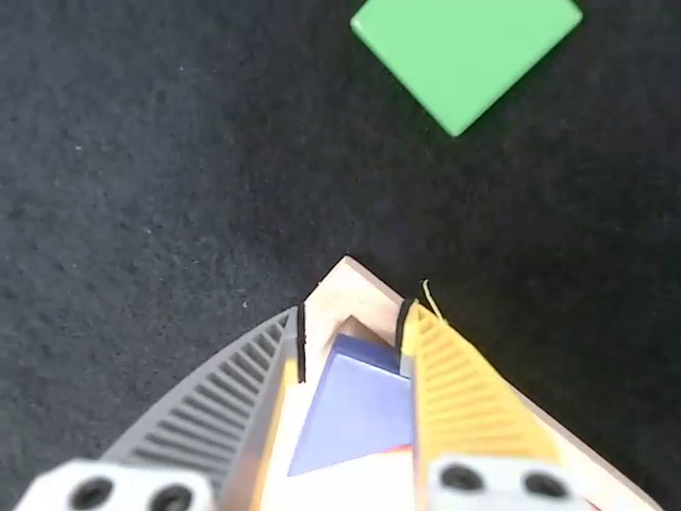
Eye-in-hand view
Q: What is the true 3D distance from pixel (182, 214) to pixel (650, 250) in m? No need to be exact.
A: They're about 0.12 m apart.
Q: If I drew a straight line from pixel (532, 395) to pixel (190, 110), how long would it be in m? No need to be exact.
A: I get 0.12 m.
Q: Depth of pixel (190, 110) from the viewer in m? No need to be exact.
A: Approximately 0.12 m.
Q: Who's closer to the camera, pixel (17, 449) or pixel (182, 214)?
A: Pixel (182, 214) sits closer.
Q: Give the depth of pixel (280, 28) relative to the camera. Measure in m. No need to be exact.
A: Around 0.11 m.
